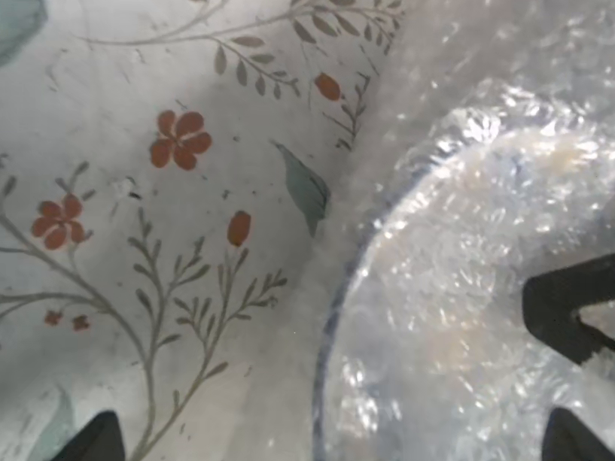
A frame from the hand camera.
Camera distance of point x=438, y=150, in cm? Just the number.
11.0
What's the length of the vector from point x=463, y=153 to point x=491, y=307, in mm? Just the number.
46
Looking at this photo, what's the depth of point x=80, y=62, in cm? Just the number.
13.1
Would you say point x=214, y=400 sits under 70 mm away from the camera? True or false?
False.
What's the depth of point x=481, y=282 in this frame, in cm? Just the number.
13.5
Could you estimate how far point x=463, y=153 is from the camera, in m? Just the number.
0.113
